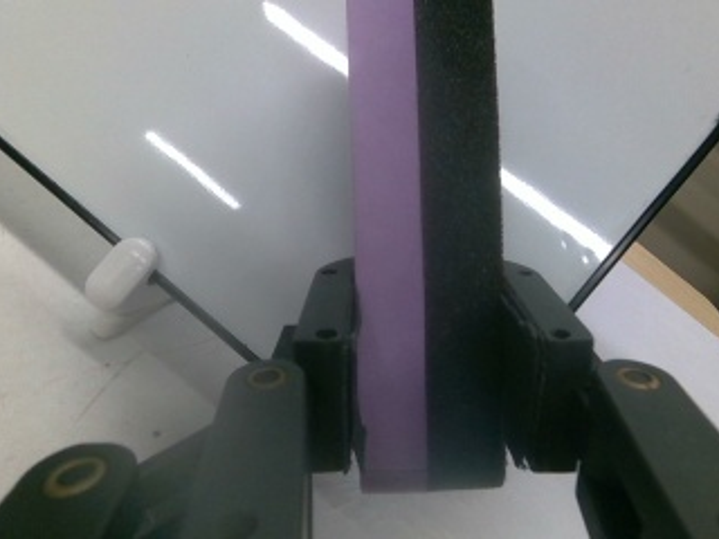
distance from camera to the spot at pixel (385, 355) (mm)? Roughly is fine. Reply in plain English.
Its depth is about 80 millimetres.
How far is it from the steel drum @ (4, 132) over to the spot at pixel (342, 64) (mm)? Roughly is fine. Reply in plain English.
I can't see the steel drum here.
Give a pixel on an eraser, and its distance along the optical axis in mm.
(423, 225), 76 millimetres
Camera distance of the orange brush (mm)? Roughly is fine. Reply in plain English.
This image doesn't seem to have an orange brush in it.
